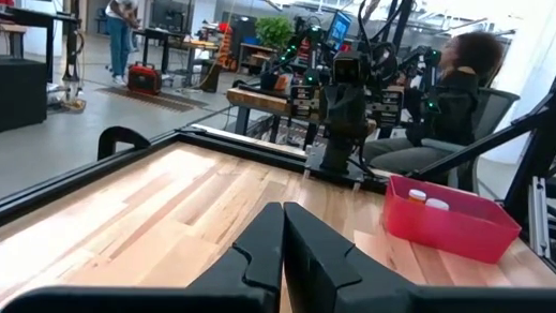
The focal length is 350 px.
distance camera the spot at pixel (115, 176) ~57.1 cm
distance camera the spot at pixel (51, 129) ~310.3 cm
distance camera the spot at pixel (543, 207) ~68.1 cm
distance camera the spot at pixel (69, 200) ~46.5 cm
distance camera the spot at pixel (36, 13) ~347.9 cm
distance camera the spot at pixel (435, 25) ~451.4 cm
